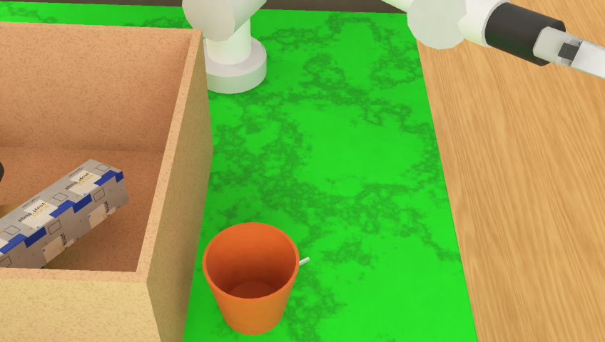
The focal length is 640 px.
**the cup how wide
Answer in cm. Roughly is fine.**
8

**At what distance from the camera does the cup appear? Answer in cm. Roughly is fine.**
63

